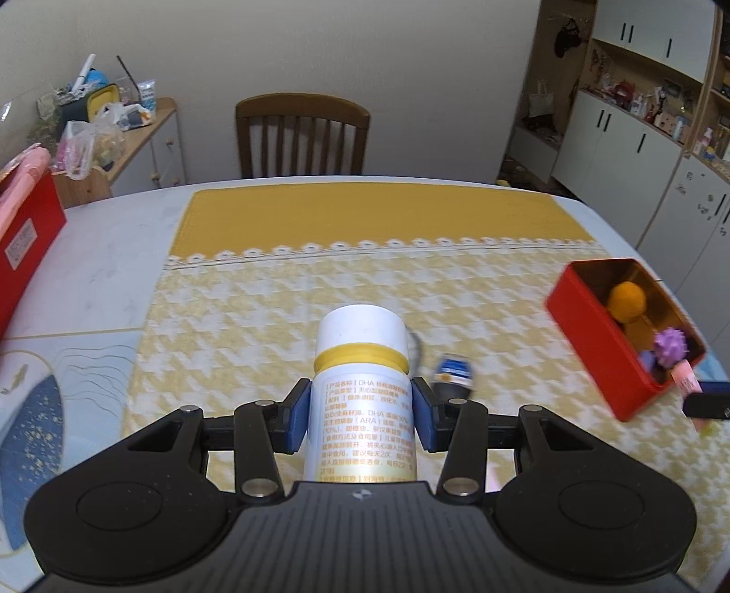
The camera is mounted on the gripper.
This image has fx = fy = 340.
What's the z-distance of pixel (534, 146) from the camera?
Options: 61.4 in | 98.9 in
98.9 in
Is the camera closer to pixel (489, 115) than to pixel (319, 347)?
Options: Yes | No
No
What's the distance to pixel (199, 508) from the camera position?
Options: 1.9 in | 0.5 in | 1.0 in | 0.3 in
1.9 in
How far does pixel (424, 132) lie from the point of view of this shot?
Options: 121.1 in | 29.3 in | 75.4 in | 47.0 in
47.0 in
Depth check: which is nearer the camera, pixel (299, 470) or pixel (99, 364)?
Options: pixel (99, 364) | pixel (299, 470)
pixel (299, 470)
